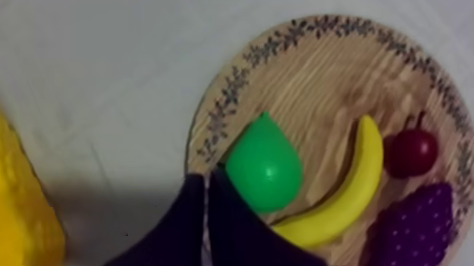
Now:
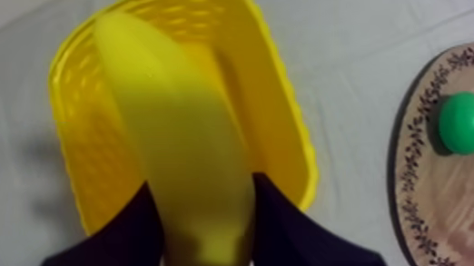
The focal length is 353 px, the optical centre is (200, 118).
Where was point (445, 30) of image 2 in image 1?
[243, 22]
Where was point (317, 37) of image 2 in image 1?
[89, 83]
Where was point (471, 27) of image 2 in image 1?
[283, 6]
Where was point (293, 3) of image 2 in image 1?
[64, 54]
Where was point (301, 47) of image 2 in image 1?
[74, 99]
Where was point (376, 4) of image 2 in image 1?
[151, 23]
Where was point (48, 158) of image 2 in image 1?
out of view
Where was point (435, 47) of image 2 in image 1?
[231, 47]
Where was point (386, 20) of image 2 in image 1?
[164, 37]
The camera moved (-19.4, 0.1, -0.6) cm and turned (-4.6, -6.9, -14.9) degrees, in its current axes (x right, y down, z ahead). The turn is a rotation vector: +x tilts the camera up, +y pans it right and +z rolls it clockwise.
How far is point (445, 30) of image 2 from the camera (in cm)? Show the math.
Same point in image 1: (243, 22)
Lens distortion: too large to triangulate
Depth ≈ 35.8 cm
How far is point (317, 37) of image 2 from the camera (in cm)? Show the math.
Same point in image 1: (89, 83)
Lens distortion: too large to triangulate
Depth ≈ 38.1 cm
